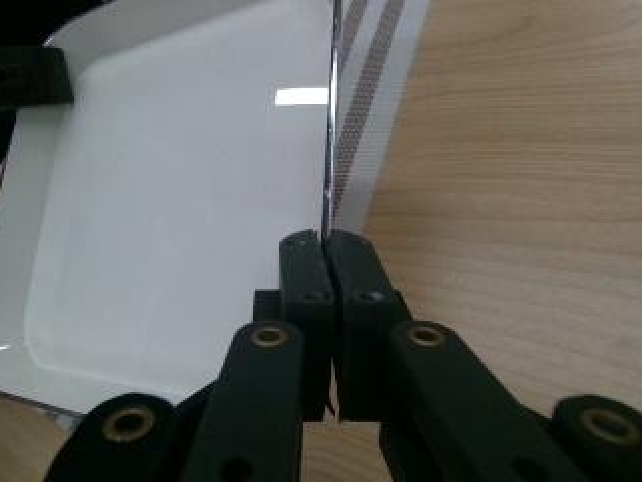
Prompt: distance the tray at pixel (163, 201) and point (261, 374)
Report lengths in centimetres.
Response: I'd say 11.8 cm.

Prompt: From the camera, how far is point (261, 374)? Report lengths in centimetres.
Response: 6.1 cm or so.

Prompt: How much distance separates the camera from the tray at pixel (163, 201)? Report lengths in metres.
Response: The camera is 0.161 m from the tray at pixel (163, 201).

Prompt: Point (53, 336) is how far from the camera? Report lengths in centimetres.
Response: The camera is 17.2 cm from point (53, 336).

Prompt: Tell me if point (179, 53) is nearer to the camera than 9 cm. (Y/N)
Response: N

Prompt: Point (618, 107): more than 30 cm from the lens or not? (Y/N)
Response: N

